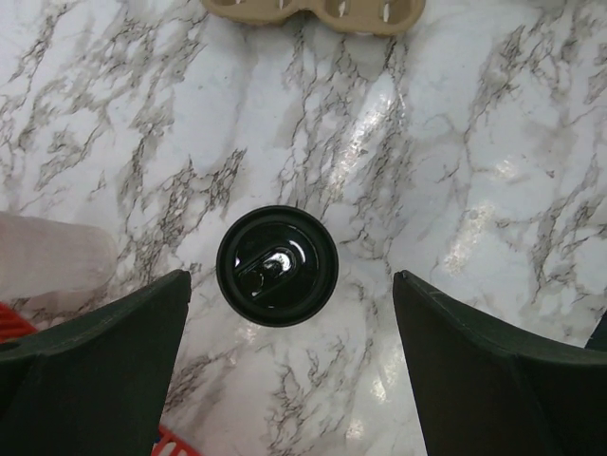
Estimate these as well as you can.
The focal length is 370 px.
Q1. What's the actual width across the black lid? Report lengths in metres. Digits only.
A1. 0.088

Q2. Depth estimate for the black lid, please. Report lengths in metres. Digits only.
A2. 0.261

